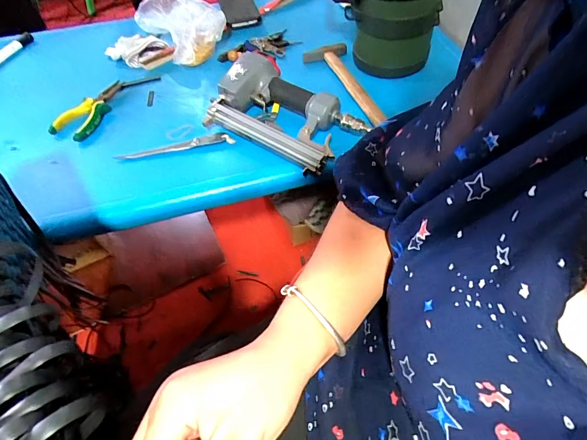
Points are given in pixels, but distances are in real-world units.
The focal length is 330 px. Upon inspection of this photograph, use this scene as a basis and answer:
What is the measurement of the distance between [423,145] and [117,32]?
0.83m

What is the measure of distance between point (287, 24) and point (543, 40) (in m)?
0.77

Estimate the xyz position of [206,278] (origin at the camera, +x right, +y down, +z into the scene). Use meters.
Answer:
(-0.248, 0.166, 0.958)

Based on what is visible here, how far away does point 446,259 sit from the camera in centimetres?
20.6

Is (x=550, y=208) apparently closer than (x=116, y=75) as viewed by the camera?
Yes

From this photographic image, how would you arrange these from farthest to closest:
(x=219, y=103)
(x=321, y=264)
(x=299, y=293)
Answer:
(x=219, y=103) > (x=321, y=264) > (x=299, y=293)

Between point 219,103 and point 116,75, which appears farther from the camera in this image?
point 116,75

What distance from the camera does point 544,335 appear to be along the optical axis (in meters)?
0.14

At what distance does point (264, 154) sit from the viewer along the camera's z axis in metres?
0.54

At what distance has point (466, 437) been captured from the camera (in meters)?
0.17

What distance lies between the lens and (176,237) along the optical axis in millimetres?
1020

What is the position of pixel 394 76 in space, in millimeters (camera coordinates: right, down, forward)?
(195, -277, 623)

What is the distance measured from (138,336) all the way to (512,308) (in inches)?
36.46

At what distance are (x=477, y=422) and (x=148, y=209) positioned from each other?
0.46 m

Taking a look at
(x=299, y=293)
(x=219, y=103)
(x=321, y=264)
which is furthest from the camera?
(x=219, y=103)

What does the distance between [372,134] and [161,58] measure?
551mm

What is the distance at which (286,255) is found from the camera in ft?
3.63

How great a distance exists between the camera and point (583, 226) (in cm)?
13.9

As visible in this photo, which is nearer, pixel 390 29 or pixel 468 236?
pixel 468 236

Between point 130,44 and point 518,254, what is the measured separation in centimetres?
78.7

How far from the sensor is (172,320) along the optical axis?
915mm

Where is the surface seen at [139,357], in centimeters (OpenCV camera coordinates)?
(-39.2, 34.9, 86.9)

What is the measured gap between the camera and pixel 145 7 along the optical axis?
709 millimetres
